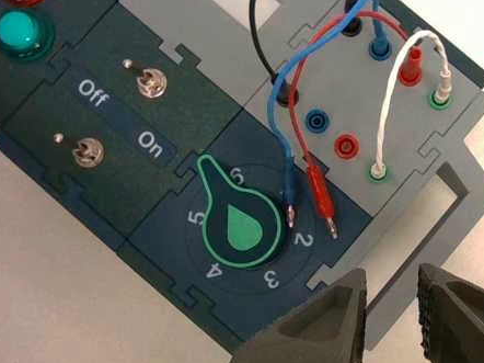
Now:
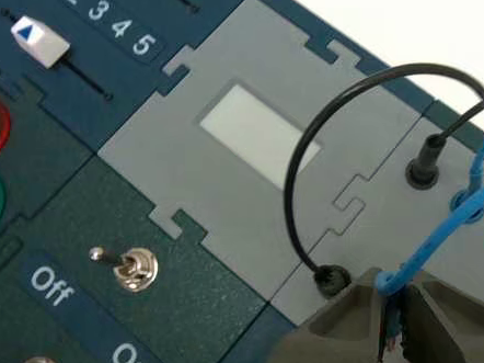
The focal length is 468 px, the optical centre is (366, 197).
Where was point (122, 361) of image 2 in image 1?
[145, 142]
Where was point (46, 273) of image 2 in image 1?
[88, 84]
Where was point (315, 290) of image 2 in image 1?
[275, 100]
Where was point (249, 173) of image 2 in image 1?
[229, 20]
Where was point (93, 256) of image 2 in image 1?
[125, 65]
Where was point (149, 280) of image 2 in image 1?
[161, 91]
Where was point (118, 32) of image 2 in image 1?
out of view
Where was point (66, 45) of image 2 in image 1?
out of view
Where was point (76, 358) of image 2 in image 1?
[113, 139]
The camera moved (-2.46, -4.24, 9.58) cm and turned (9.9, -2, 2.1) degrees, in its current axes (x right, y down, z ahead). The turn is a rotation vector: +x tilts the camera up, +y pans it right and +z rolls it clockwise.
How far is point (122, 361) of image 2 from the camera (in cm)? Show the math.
Same point in image 1: (145, 142)
Lens distortion: small
With the camera's turn undone = (145, 142) rotated by (-9.9, 2, -2.1) degrees = (165, 231)
Parallax in y = 231 − 361 = -130 px
Pixels from centre = 231 − 197 = 34 px
Depth = (focal length × move down − pixels from centre × move ahead) / parallax = (468 × (-4.24) − 34 × 9.58) / (-130) = (-1984.32 − 325.72) / (-130) = -2310.04 / (-130) = 17.8 cm
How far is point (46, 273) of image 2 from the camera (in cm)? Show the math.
Same point in image 1: (88, 84)
Lens distortion: small
With the camera's turn undone = (88, 84) rotated by (-9.9, 2, -2.1) degrees = (114, 178)
Parallax in y = 178 − 273 = -95 px
Pixels from centre = 178 − 197 = -19 px
Depth = (focal length × move down − pixels from centre × move ahead) / parallax = (468 × (-4.24) − (-19) × 9.58) / (-95) = (-1984.32 − (-182.02)) / (-95) = -1802.3 / (-95) = 19.0 cm
